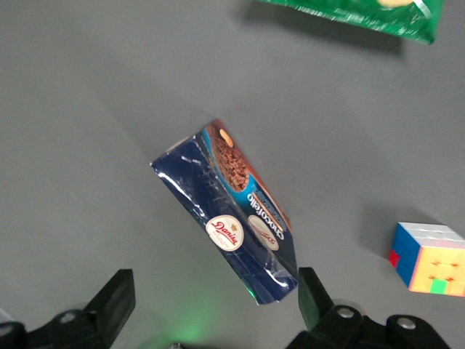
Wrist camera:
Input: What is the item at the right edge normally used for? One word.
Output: Playing
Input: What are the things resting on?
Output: They are on a plain, smooth grey surface.
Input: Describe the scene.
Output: A dark blue snack pack with a cookie picture lies near the middle, with a colourful puzzle cube to its right. Part of a shiny green packet shows at the top right. Two black gripper fingers reach in from the bottom edge, with a faint green glow between them.
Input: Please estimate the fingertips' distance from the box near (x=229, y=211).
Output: ~0.041 m.
